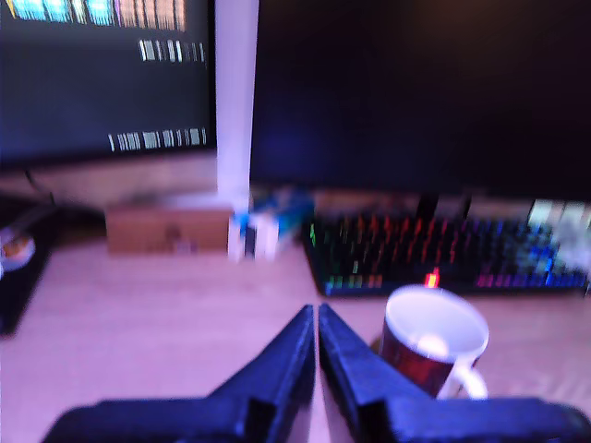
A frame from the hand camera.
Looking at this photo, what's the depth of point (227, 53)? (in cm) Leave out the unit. 46.3
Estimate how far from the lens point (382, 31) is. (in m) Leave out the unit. 0.394
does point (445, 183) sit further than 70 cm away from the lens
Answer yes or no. No
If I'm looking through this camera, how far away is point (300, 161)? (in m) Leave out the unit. 0.461
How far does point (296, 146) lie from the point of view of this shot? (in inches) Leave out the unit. 17.8
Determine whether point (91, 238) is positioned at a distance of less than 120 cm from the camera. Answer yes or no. Yes
